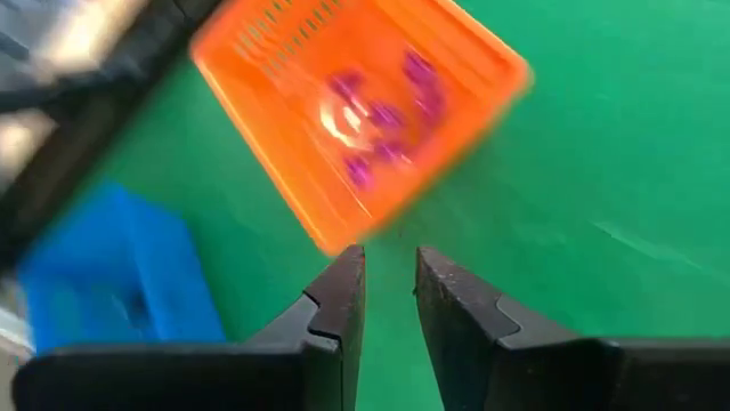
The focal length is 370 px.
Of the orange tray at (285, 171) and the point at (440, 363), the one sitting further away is the orange tray at (285, 171).
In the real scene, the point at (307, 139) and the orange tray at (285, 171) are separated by 0.06 metres, point to point.
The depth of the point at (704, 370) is 0.03 metres.
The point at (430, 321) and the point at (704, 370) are 0.06 metres apart.
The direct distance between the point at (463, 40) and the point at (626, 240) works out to 0.12 metres.
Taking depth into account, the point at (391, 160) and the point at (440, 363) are 0.14 metres apart.
